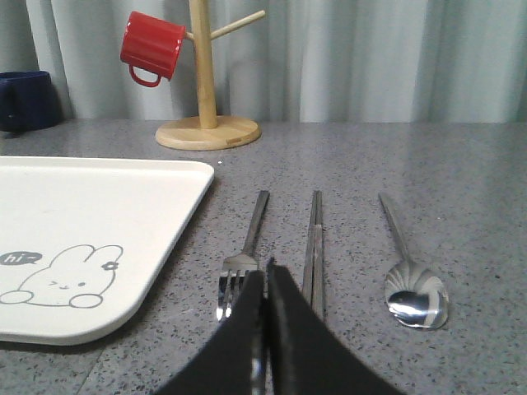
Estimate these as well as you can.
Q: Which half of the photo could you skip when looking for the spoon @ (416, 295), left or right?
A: Left
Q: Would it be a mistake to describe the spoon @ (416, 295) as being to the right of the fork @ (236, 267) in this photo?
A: No
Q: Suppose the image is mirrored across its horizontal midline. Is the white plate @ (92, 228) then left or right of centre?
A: Left
